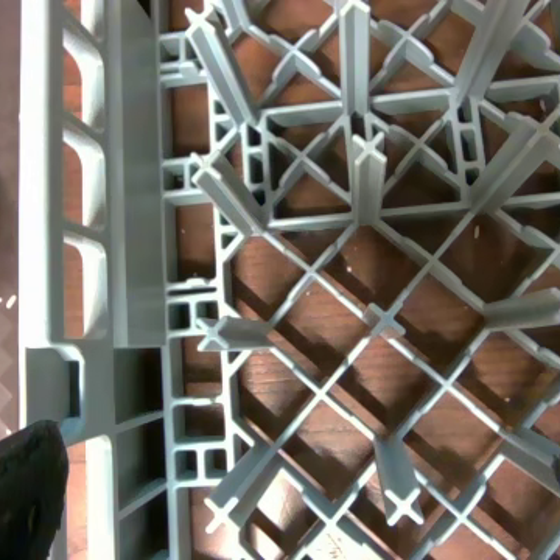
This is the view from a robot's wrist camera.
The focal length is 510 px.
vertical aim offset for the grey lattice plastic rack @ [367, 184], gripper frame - up by 2.6 centimetres
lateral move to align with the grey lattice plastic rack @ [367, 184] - right by 2.2 centimetres
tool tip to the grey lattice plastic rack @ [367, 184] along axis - 10.8 centimetres
